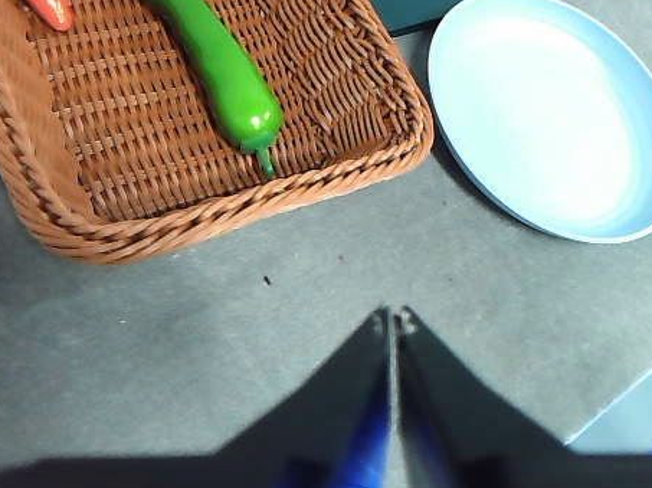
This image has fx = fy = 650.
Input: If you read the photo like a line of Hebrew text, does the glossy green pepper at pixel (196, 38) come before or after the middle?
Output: after
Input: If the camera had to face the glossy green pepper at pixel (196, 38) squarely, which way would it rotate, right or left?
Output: left
